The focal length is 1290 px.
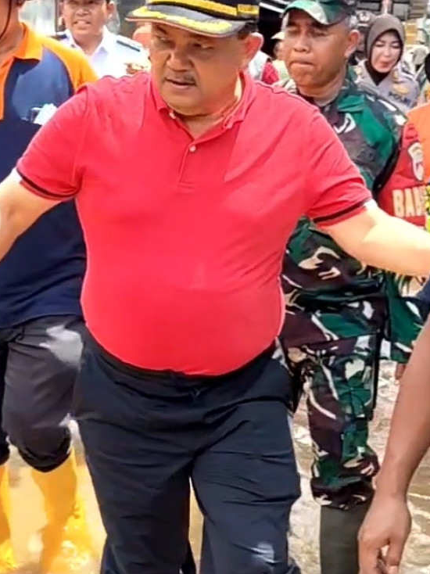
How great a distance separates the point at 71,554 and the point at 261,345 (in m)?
1.92

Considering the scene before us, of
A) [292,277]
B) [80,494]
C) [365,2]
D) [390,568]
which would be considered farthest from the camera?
[365,2]

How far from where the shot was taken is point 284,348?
4.22 metres

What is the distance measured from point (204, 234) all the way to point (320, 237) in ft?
4.24

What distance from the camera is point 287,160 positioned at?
9.54 feet

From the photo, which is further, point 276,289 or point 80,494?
point 80,494

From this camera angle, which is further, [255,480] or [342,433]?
[342,433]

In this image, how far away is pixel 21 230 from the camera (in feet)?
10.0

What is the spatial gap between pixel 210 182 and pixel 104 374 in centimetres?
53

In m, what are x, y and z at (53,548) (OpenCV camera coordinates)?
(-0.58, 0.93, 4.56)

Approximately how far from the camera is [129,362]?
2.96 metres

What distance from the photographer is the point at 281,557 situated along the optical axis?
9.40 feet

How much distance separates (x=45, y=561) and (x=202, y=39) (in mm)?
2363

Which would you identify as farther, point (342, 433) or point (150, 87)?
point (342, 433)

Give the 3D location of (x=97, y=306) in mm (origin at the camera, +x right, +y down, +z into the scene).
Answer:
(-275, 45, 3007)

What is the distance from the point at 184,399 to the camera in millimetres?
2930

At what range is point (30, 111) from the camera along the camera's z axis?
415 centimetres

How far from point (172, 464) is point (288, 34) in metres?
1.68

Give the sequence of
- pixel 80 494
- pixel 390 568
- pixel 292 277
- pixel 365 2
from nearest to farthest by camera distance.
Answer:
pixel 390 568
pixel 292 277
pixel 80 494
pixel 365 2

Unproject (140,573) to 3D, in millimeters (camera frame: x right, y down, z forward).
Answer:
(-181, 697, 3112)

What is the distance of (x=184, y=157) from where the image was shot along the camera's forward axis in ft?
9.30

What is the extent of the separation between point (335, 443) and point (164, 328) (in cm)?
146

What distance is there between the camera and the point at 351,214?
2978 mm
